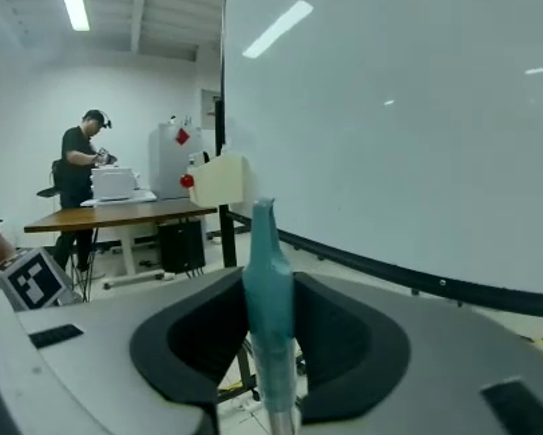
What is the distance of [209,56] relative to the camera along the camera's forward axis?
223.8 centimetres

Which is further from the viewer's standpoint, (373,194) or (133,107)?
(133,107)

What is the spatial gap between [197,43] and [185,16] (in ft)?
1.844

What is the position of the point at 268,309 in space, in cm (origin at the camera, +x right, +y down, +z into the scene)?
(-0.2, 4.5, 9.7)

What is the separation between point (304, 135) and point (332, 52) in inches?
4.50

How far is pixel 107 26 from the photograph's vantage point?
133.6cm

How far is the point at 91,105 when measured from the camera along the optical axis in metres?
1.753

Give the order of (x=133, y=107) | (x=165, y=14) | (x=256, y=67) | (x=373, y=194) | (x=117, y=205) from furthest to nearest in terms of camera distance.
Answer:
1. (x=133, y=107)
2. (x=165, y=14)
3. (x=117, y=205)
4. (x=256, y=67)
5. (x=373, y=194)

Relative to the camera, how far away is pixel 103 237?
7.038 feet

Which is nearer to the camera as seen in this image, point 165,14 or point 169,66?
point 165,14

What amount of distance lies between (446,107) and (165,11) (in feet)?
9.458

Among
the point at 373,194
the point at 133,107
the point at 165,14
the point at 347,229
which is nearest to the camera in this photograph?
the point at 373,194

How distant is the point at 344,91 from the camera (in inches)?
7.45

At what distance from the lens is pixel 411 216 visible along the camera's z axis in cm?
16.7

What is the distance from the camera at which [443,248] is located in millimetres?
148

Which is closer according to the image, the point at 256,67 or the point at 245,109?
the point at 256,67

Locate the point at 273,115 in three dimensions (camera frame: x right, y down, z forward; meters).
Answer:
(0.003, -0.166, 0.302)

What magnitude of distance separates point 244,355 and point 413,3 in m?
0.954

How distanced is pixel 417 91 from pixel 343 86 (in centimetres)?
8.6

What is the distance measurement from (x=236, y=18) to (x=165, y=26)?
2.575m

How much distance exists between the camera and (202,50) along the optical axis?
216.0 cm

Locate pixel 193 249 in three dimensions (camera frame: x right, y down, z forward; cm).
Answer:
(-74.3, 32.4, 190.1)

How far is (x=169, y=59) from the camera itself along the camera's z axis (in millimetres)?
2100
